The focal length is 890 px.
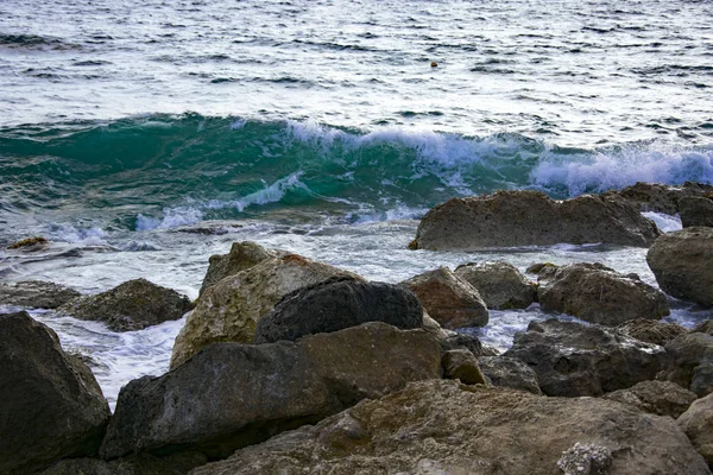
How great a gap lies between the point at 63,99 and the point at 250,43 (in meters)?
7.38

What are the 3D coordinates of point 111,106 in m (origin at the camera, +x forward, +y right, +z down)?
(15.41, -4.26, -2.28)

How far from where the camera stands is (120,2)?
28.5m

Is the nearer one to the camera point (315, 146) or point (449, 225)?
point (449, 225)

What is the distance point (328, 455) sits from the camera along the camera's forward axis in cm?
291

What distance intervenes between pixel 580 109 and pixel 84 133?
8761mm

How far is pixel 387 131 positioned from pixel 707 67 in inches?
379

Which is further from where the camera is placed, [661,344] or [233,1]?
[233,1]

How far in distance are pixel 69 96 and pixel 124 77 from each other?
186 cm

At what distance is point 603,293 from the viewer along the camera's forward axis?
19.7 feet

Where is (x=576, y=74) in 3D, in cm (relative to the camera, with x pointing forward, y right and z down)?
(1945, 483, -358)

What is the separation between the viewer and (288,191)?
12258 millimetres

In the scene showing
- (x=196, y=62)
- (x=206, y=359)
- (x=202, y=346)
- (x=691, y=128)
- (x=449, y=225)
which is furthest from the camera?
(x=196, y=62)

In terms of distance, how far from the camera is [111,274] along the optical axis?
769 centimetres

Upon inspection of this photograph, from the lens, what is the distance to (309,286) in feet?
13.6

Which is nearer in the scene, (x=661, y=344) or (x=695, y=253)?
(x=661, y=344)

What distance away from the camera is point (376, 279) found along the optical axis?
7.09 metres

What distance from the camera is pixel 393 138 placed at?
46.3ft

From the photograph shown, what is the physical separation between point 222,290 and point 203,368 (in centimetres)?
150

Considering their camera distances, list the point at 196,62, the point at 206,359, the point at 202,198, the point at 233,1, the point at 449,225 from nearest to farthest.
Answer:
the point at 206,359, the point at 449,225, the point at 202,198, the point at 196,62, the point at 233,1

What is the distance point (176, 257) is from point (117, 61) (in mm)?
12060

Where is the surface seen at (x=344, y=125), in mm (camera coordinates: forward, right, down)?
(14562, -205, -1843)

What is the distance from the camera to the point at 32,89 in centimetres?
1650
